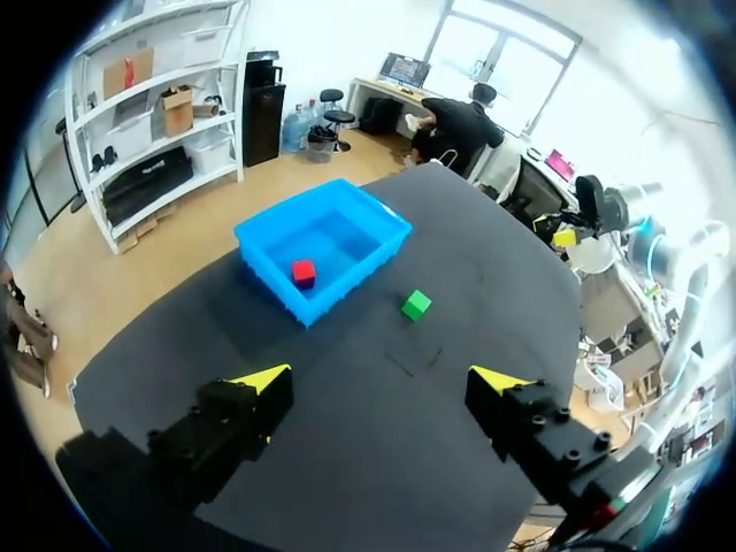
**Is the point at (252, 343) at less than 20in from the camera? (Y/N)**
Y

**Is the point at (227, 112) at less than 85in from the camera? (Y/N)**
Y

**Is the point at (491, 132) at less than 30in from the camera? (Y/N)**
N

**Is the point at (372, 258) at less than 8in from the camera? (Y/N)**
N

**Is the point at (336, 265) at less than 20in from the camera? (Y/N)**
Y

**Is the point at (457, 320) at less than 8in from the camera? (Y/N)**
N

